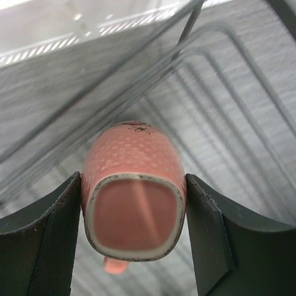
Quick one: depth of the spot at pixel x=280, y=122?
22.1 cm or so.
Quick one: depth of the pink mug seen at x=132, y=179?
11.0 cm or so.
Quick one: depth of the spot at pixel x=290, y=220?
24.0 cm or so.
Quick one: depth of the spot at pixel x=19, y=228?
6.8 cm or so.
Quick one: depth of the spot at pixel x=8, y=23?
12.8 cm or so.
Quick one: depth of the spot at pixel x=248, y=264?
6.7 cm or so.
